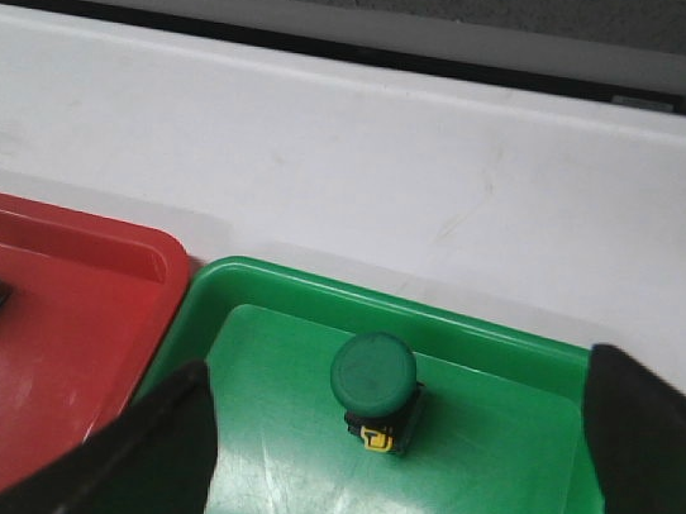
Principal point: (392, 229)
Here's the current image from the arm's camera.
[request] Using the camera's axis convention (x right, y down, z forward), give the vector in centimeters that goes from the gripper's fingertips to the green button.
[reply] (-1.0, 2.7, 15.4)
